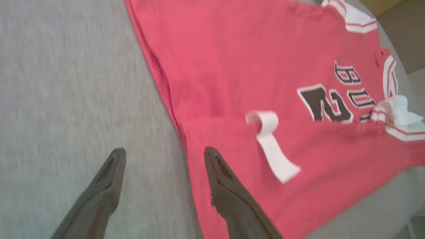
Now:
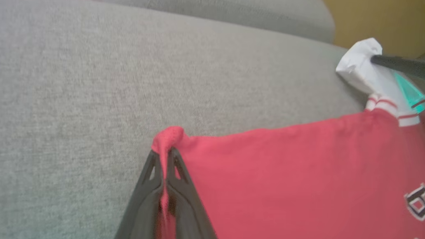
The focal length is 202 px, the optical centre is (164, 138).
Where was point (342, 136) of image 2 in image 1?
[292, 16]
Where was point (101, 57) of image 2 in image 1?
out of view
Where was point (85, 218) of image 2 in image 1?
[102, 8]
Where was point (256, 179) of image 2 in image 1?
[220, 19]
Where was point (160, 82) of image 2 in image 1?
out of view
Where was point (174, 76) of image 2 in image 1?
out of view
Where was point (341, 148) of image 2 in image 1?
[289, 22]
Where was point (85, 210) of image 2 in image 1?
[102, 4]
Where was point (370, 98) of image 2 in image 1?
out of view
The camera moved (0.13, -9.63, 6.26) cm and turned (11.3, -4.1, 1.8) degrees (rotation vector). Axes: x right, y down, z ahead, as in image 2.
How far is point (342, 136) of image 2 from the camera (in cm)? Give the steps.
In image 1: (292, 16)
Lens distortion: too large to triangulate
Depth ≈ 17.2 cm
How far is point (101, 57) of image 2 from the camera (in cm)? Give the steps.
In image 1: out of view, so can't triangulate
Depth ≈ 14.2 cm
